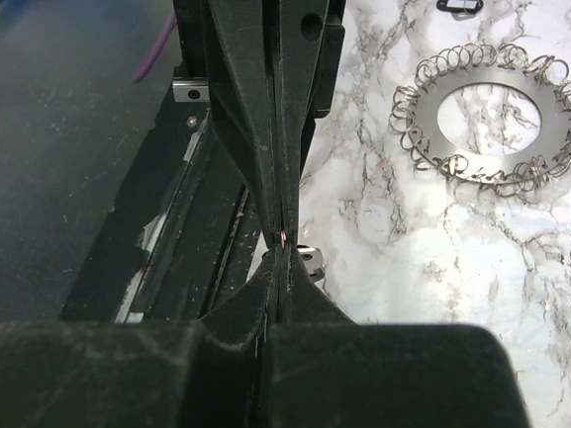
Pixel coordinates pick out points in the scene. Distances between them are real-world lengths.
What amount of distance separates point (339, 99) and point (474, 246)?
0.192 metres

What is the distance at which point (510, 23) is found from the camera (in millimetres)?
386

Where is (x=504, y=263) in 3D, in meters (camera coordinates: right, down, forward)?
(0.159, 0.036, 0.275)

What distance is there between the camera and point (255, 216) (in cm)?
34.5

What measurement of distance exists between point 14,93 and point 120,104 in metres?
0.171

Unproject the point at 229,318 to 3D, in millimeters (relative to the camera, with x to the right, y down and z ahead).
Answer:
(-12, 23, 85)

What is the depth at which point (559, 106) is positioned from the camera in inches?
12.79

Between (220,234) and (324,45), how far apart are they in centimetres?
20.7

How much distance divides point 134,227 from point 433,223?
26.1 cm

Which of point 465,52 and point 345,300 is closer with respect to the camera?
point 345,300

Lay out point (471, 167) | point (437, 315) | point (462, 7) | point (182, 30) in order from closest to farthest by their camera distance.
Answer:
1. point (182, 30)
2. point (437, 315)
3. point (471, 167)
4. point (462, 7)

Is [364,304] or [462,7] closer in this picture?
[364,304]

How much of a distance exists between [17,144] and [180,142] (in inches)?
8.26

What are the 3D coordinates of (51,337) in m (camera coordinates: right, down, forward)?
(-0.021, 0.011, 0.035)

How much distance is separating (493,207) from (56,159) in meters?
0.434

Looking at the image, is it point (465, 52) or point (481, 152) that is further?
point (465, 52)

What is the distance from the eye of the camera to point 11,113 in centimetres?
48.6

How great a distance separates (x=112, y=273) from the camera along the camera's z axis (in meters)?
0.340

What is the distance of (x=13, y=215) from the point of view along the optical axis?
1.310ft

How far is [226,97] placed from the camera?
169 mm

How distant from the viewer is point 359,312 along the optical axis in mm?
281

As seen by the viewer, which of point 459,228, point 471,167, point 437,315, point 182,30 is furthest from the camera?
point 471,167

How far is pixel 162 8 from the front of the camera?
20.81 inches
